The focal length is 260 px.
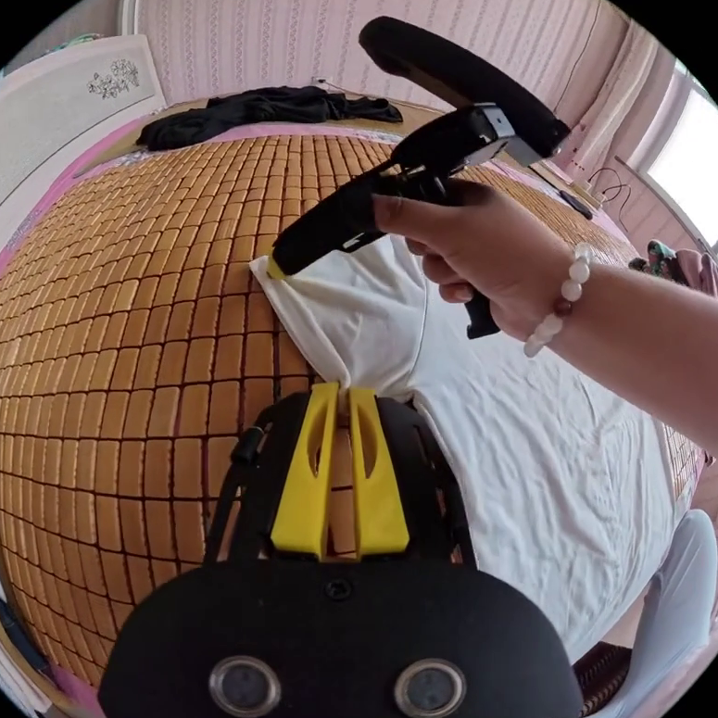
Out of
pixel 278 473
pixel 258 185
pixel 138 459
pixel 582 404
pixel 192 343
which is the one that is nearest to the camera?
pixel 278 473

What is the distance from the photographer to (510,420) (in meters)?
0.235

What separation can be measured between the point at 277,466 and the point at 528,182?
1.081 m

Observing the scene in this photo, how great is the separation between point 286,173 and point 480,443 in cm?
50.2

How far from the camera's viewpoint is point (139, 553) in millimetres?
117

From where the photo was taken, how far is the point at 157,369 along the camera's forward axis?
0.645 ft

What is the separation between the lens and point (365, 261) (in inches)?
10.82

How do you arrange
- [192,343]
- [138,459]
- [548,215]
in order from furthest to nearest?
[548,215] → [192,343] → [138,459]

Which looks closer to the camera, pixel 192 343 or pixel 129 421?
pixel 129 421

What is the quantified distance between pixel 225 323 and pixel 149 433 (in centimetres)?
12.0

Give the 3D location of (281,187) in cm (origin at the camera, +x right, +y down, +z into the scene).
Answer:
(-12.0, -27.7, 36.0)

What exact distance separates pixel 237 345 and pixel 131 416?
4.62 inches

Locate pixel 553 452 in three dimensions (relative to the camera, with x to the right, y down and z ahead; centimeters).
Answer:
(21.5, 9.6, 22.9)

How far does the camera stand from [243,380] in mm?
207

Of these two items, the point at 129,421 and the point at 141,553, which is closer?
the point at 141,553

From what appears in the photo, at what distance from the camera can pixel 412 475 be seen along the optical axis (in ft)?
0.251

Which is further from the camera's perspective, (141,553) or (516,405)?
(516,405)

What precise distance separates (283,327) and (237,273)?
0.306 feet

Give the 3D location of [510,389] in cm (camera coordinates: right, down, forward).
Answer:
(16.3, 3.0, 25.2)

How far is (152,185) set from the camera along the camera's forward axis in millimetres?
349

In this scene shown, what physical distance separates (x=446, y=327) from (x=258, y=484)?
0.238 metres

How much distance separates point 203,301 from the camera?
0.237 m

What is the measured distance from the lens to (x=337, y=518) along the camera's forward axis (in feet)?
0.544
